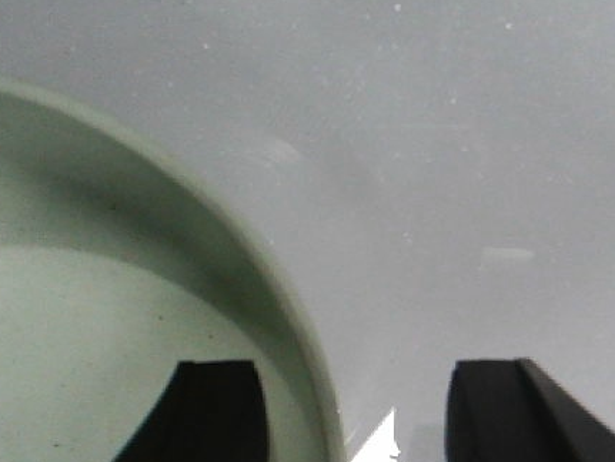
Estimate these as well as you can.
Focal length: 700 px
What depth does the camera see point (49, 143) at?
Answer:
0.162m
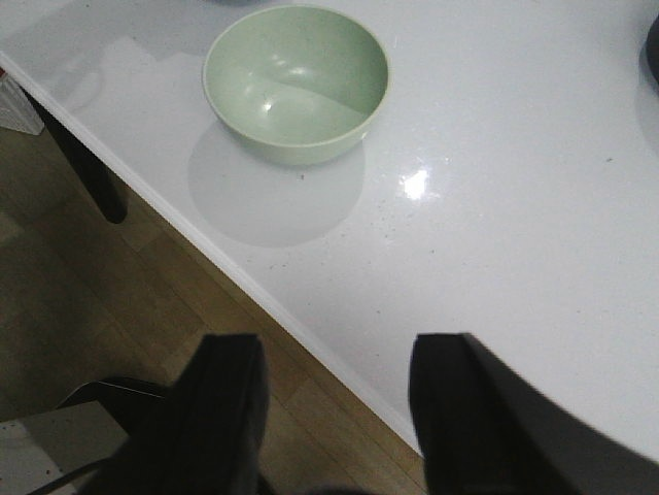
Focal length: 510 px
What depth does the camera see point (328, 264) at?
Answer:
0.356m
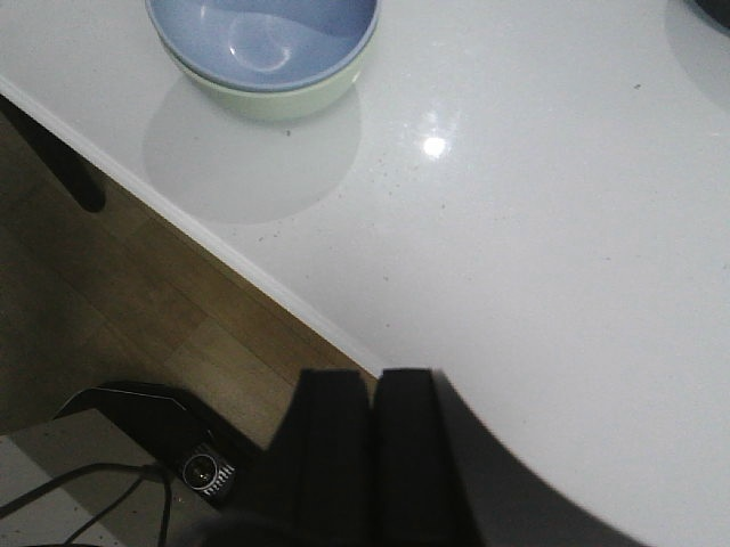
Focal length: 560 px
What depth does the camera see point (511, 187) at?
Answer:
0.358m
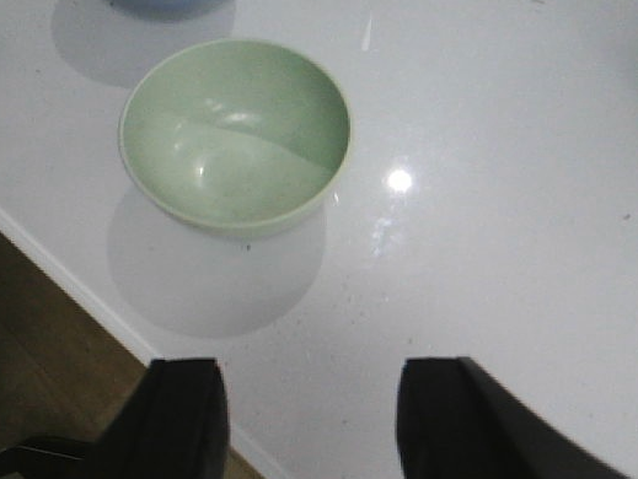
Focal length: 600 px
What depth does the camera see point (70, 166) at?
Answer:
0.394m
